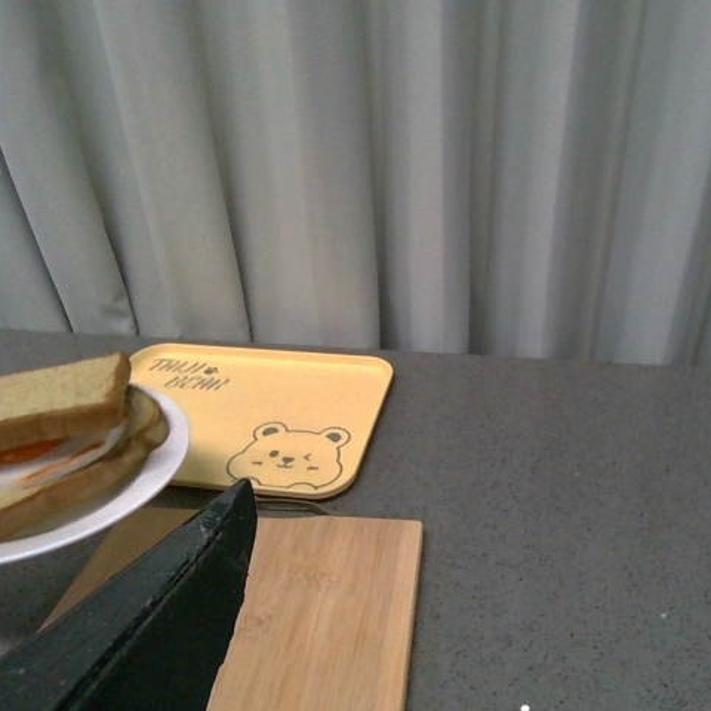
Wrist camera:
### Say whether the arm needs to shift left or right to align with the plate seen at (x=92, y=517).
left

### Relative to the claw's center line in the wrist camera, how far up or down is the plate seen at (x=92, y=517)? In inches, please. Count down as positive.
7

### From the fingertips, how far forward (along the gripper axis) is the plate seen at (x=92, y=517)? In inches, please.
7

